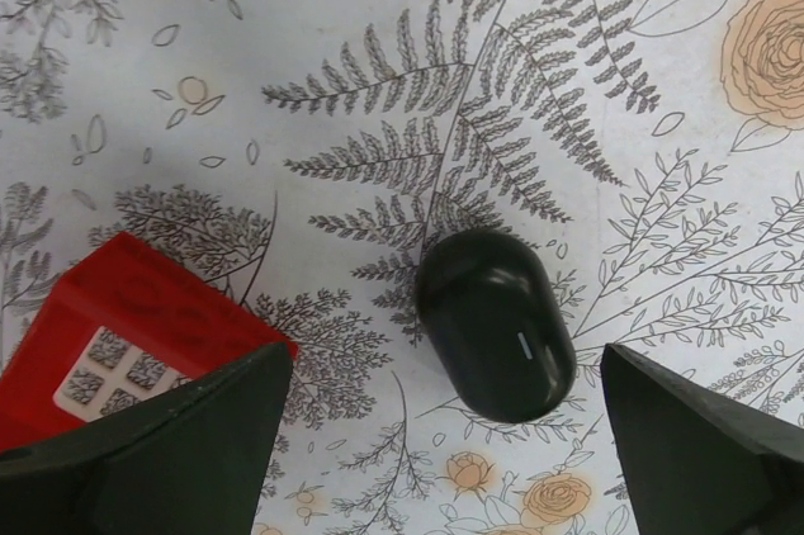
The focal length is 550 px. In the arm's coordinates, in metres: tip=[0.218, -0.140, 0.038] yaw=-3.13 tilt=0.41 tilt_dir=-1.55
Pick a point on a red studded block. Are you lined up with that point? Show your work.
Red studded block: at (136, 327)
Spot straight below the gripper: (442, 341)
Error right in the image: about -0.080 m
Error up in the image: about 0.010 m
Image right, in the arm's axes = (cos(yaw), sin(yaw)) = (cos(-3.13), sin(-3.13)) = (-1.000, -0.012)
Image up, in the arm's axes = (-sin(yaw), cos(yaw)) = (0.012, -1.000)
Move = error right * image right + error up * image up = -0.080 * (-1.000, -0.012) + 0.010 * (0.012, -1.000) = (0.080, -0.009) m
Goal = tip + move = (0.218, -0.140) + (0.080, -0.009) = (0.298, -0.149) m
Length of the move = sqrt(0.080^2 + (-0.009)^2) = 0.081 m
Lined up (within 0.02 m)? 0.081 >= 0.02, so no
